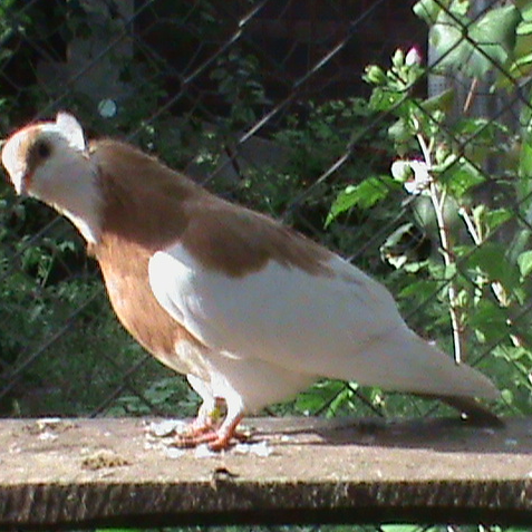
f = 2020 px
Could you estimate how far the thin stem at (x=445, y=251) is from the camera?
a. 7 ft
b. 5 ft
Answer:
b. 5 ft
